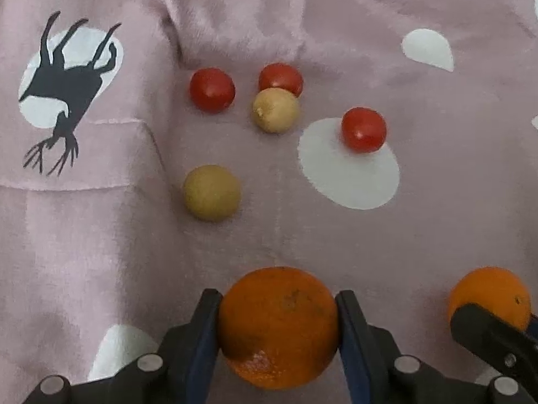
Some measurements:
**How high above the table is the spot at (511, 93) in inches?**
~0.9 in

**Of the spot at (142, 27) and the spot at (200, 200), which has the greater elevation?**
the spot at (142, 27)

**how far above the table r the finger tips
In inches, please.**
~0.7 in

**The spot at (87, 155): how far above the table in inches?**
~0.7 in

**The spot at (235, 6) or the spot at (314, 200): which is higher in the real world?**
the spot at (235, 6)

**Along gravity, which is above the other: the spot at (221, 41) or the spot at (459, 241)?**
the spot at (221, 41)

